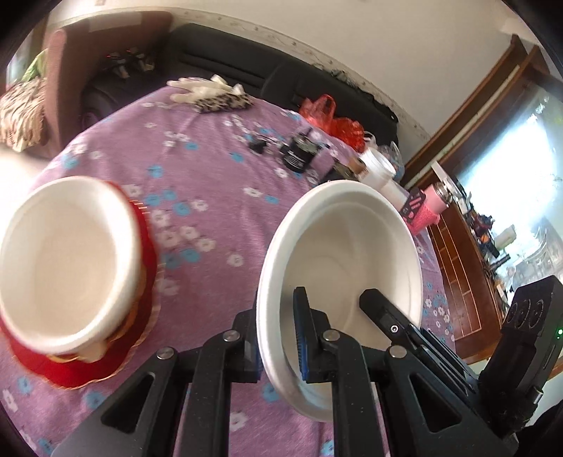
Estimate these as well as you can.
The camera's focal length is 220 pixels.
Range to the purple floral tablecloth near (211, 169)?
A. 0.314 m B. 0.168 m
A
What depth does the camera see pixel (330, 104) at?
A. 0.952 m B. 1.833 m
A
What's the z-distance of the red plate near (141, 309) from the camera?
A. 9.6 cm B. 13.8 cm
B
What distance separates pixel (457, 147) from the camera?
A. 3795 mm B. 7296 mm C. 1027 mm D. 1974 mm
C
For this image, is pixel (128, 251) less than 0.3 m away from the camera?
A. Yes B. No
A
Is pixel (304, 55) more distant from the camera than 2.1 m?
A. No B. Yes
A
